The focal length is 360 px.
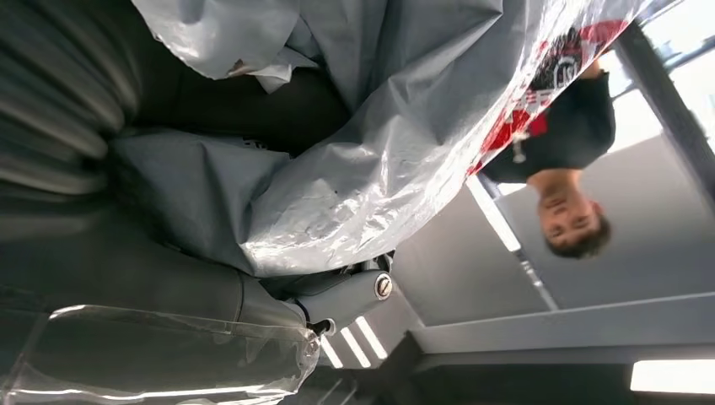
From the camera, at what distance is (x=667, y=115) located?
1.93 meters

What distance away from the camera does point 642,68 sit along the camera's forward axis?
6.349 ft

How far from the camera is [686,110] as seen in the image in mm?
1889

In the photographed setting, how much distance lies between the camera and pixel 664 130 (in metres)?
1.94

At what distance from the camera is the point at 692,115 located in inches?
74.23
